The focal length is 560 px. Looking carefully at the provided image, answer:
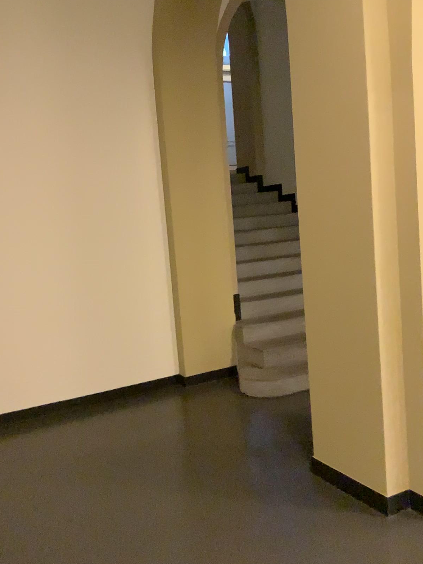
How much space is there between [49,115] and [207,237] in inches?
64.9

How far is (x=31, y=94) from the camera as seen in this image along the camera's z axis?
424cm

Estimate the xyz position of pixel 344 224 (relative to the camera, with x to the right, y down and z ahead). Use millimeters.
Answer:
(641, -279, 2704)

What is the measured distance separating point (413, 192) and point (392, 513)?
1.48m

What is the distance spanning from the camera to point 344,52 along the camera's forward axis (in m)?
2.53

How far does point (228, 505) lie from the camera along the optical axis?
9.30ft

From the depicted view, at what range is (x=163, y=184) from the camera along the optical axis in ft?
15.7

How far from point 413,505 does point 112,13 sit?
13.4 feet

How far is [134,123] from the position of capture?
4.67m

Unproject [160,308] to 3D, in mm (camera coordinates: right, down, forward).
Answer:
(-445, 229, 4893)

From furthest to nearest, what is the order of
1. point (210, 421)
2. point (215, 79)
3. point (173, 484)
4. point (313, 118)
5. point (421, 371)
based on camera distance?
point (215, 79), point (210, 421), point (173, 484), point (313, 118), point (421, 371)

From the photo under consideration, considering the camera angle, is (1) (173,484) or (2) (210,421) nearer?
(1) (173,484)

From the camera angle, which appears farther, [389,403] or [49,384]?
[49,384]

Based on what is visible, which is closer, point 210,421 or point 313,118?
point 313,118

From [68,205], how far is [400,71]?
2812 mm

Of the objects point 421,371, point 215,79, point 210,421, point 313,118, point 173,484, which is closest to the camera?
point 421,371

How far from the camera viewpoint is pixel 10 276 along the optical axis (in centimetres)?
426

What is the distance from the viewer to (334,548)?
8.01 feet

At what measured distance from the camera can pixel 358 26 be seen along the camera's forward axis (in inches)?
97.3

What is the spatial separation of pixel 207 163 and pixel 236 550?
3279 mm

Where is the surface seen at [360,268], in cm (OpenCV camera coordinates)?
(69, -6, 263)

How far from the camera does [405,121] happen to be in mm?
2475

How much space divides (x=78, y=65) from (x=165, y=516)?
11.2 ft
